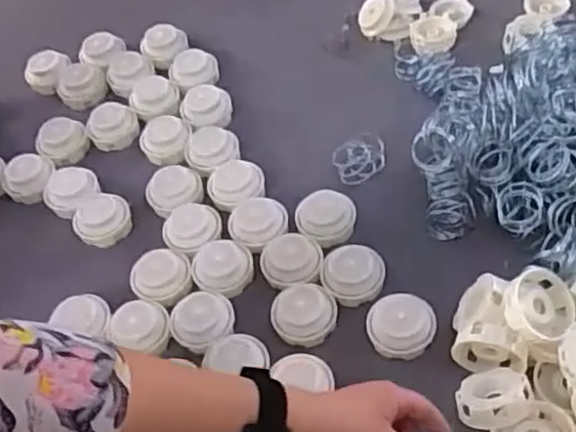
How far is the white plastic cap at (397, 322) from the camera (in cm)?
59.9
